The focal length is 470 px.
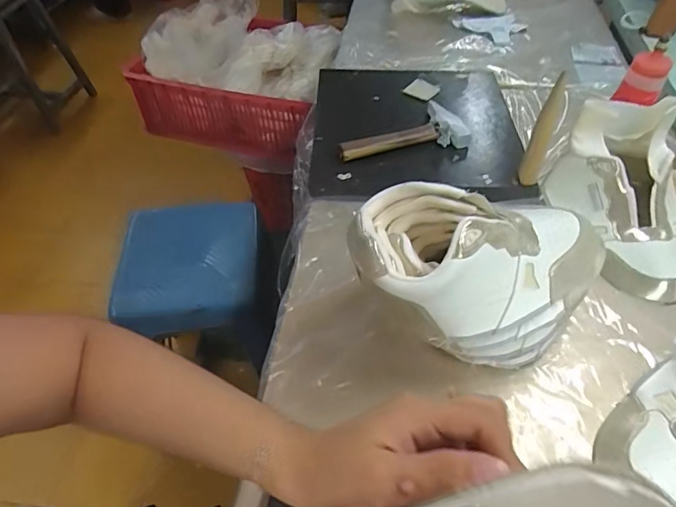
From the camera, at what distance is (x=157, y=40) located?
1.203 m

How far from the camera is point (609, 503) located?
7.44 inches

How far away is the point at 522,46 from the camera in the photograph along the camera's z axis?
87.2 centimetres

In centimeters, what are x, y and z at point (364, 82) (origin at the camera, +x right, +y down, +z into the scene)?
(4.4, -28.4, 77.5)

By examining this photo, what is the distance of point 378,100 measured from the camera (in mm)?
747

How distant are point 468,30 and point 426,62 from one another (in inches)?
6.50

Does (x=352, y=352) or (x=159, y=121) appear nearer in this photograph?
(x=352, y=352)

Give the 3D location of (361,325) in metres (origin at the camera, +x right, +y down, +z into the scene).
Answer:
(0.025, 0.076, 0.496)

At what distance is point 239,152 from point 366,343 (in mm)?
904

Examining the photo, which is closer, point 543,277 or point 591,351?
point 543,277

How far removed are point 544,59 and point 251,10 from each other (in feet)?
2.615

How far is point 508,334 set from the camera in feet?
1.256

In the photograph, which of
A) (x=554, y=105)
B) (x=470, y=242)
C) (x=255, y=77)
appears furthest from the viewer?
(x=255, y=77)

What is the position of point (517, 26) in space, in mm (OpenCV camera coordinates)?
(356, -451, 924)

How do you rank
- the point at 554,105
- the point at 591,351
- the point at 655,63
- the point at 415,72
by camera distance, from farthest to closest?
the point at 415,72 → the point at 655,63 → the point at 554,105 → the point at 591,351

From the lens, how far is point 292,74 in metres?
1.182

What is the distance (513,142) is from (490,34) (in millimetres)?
349

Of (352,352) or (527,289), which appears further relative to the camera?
(352,352)

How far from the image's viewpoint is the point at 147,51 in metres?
1.281

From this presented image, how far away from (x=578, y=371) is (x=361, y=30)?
756 mm

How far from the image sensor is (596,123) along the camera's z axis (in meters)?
0.566

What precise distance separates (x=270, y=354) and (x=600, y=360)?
33.0cm

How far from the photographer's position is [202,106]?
1178 millimetres
